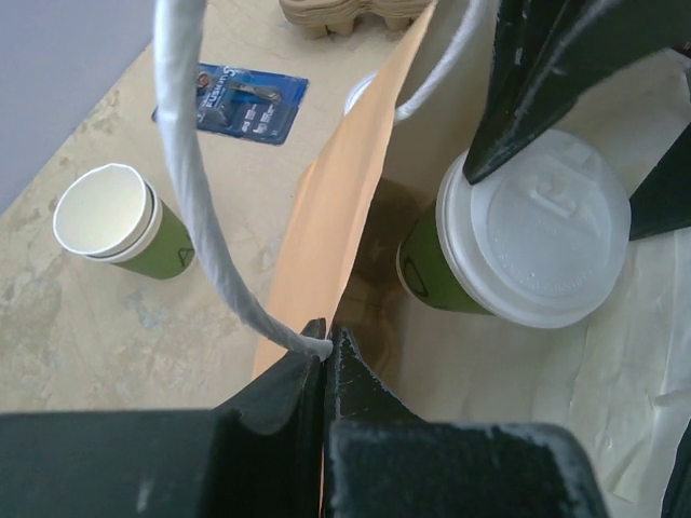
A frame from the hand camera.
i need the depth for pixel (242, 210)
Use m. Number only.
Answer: 0.492
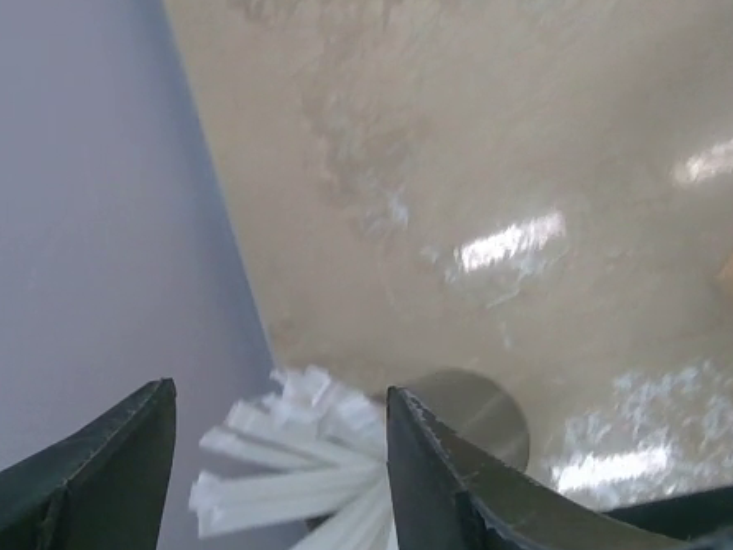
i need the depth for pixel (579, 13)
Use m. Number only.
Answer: 0.463
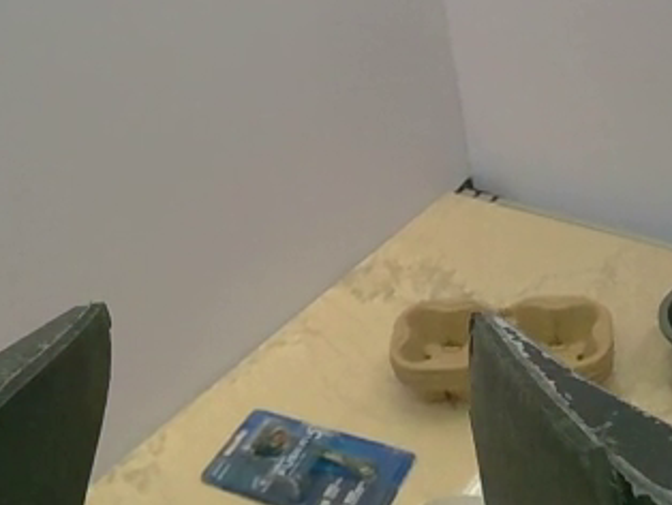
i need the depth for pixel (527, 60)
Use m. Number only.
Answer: 1.057
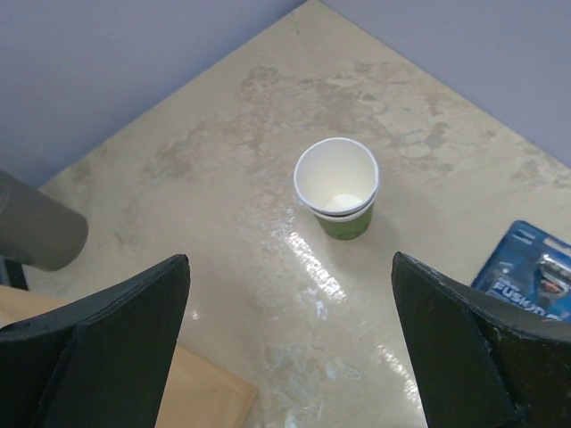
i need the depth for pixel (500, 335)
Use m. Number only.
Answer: 0.071
